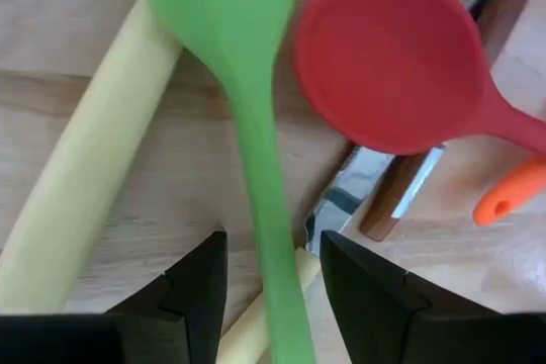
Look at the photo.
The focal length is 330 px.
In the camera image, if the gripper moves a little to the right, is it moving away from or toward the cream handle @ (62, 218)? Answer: Away from
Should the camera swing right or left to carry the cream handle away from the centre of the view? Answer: Right
